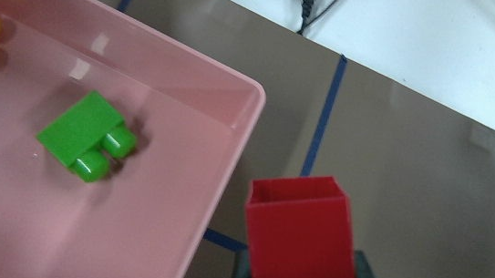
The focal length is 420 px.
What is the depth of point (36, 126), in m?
0.383
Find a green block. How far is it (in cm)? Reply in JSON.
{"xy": [90, 128], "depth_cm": 36.0}
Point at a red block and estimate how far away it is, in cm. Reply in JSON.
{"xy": [297, 217], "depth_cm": 12.3}
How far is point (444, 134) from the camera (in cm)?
47.2
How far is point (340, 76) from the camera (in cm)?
46.7
